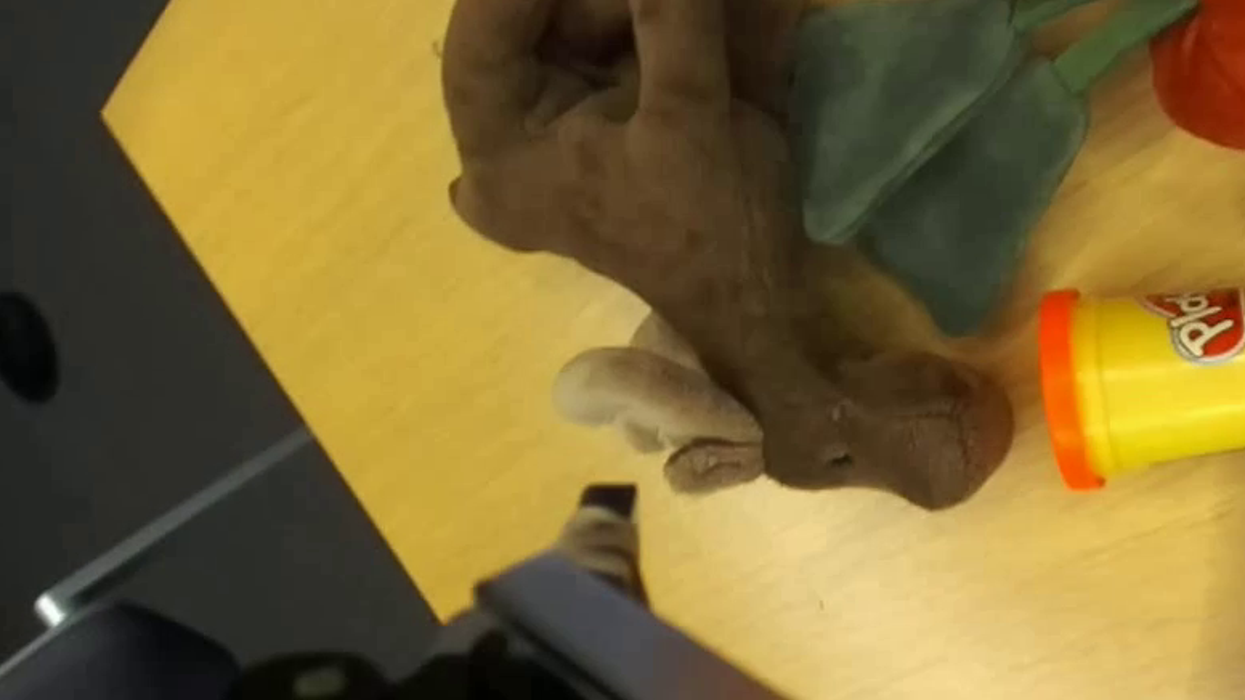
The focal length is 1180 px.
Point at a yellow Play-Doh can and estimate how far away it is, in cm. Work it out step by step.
Location: (1175, 370)
Opposite edges: (1161, 295), (1184, 456)
Size in pixels = √((1184 − 1161)² + (456 − 295)²) = 163 px
True size ≈ 3.7 cm
Distance from the camera = focal length × true size / size in pixels = 1180 × 3.7 / 163 = 26.8 cm
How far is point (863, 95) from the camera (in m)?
0.300
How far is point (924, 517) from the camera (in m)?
0.350
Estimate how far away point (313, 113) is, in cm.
42.6
